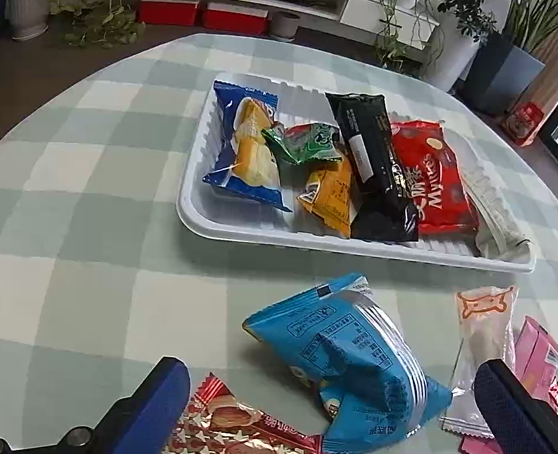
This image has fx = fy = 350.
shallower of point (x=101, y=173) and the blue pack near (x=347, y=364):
blue pack near (x=347, y=364)
